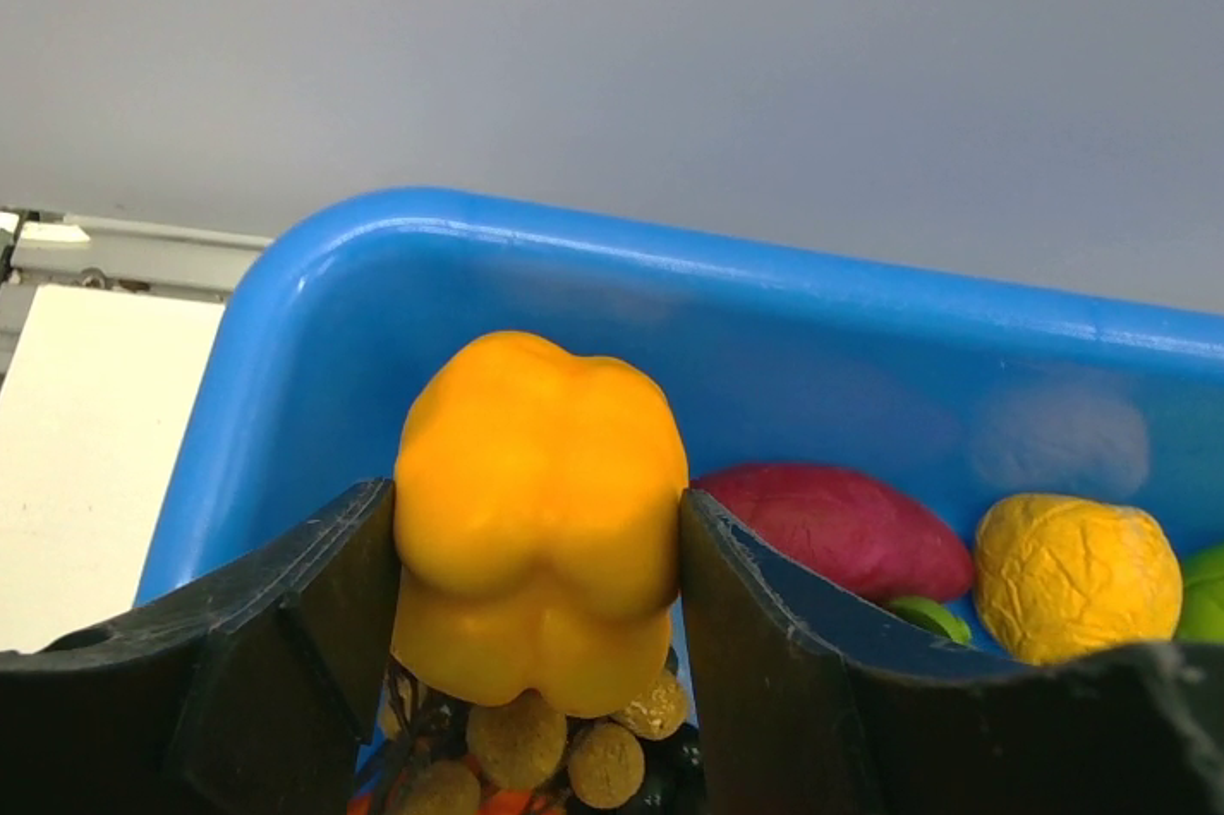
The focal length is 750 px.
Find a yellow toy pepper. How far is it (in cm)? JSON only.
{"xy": [539, 462], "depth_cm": 13.8}
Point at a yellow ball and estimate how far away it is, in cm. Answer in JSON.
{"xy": [1075, 592], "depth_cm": 22.8}
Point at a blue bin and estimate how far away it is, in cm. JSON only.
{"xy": [979, 390], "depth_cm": 19.8}
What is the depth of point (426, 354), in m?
0.200
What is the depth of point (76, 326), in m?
0.289
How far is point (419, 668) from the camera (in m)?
0.144
